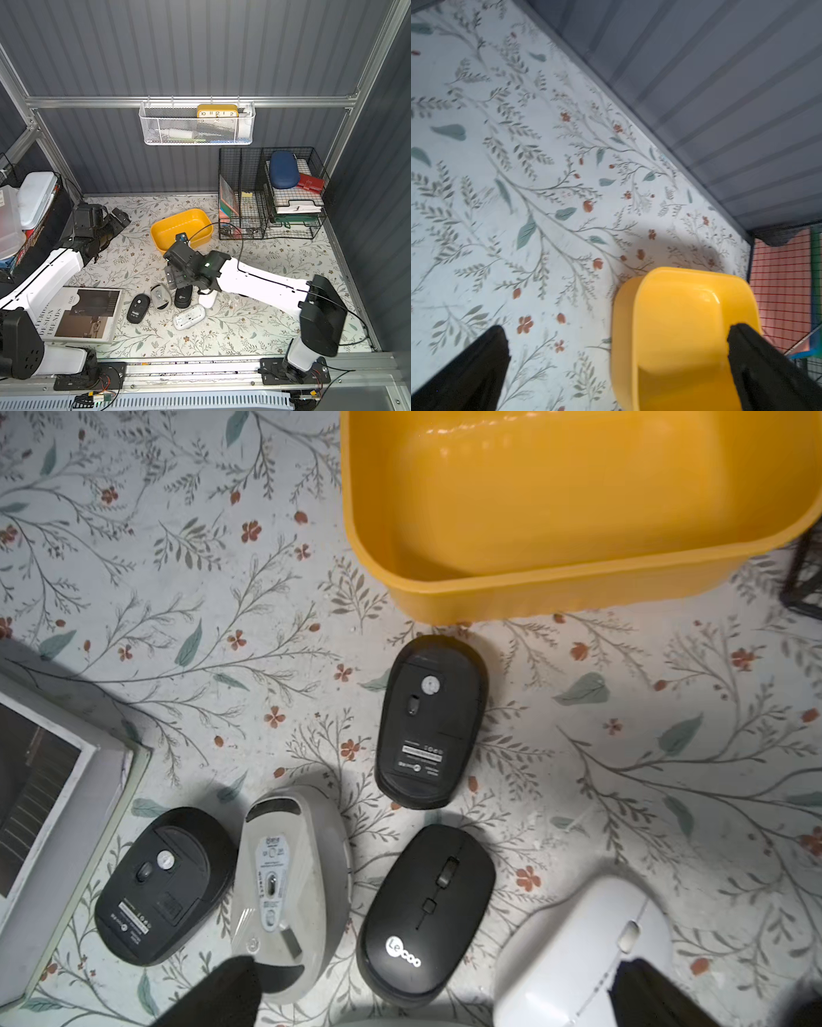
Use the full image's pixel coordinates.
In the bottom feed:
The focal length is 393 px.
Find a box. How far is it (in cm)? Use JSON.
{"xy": [582, 502], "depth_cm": 26.5}
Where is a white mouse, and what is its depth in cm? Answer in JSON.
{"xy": [582, 982], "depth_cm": 20.2}
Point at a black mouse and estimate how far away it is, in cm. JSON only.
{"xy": [427, 914], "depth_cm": 21.7}
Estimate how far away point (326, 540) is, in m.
0.288
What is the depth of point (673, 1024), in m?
0.075
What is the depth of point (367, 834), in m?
0.255
